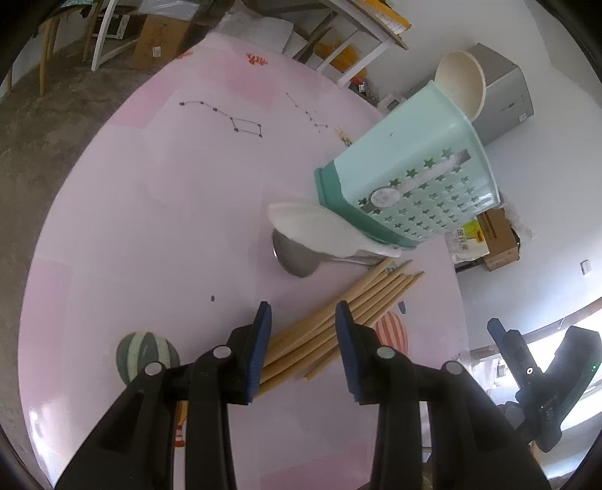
Query: Where along the depth axis is the steel spoon @ (x=297, y=260), counting from the camera?
A) 24.9 cm
B) 15.4 cm
Result: B) 15.4 cm
Query: Which is closest to the camera between the mint-green star-perforated plastic utensil basket @ (x=410, y=189) and the pink printed tablecloth @ (x=151, y=207)?
A) the pink printed tablecloth
B) the mint-green star-perforated plastic utensil basket
Result: A) the pink printed tablecloth
Query: What's the spatial distance between the mint-green star-perforated plastic utensil basket @ (x=410, y=189) and the steel spoon @ (x=297, y=260)?
A) 33.4 cm
B) 10.9 cm
C) 19.1 cm
D) 58.3 cm
Result: B) 10.9 cm
Query: Depth-wise, the surface at (x=433, y=245) or the white plastic rice paddle @ (x=320, y=226): which comes first?
A) the surface at (x=433, y=245)
B) the white plastic rice paddle @ (x=320, y=226)
Result: B) the white plastic rice paddle @ (x=320, y=226)
